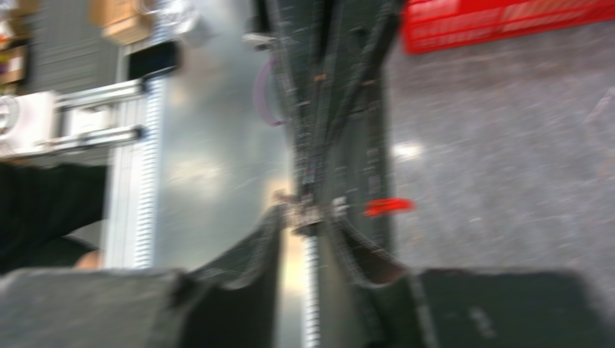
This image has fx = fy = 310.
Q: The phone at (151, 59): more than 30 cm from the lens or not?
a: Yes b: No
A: a
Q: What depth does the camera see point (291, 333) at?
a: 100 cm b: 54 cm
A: b
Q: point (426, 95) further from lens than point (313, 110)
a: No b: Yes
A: b
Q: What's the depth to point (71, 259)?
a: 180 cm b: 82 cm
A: b
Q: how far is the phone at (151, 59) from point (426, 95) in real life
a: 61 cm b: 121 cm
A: a
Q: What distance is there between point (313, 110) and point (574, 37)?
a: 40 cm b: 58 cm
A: b
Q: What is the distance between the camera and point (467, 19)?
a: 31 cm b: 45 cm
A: b
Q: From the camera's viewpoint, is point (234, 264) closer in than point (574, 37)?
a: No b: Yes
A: b
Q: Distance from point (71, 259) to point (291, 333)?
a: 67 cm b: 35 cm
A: a
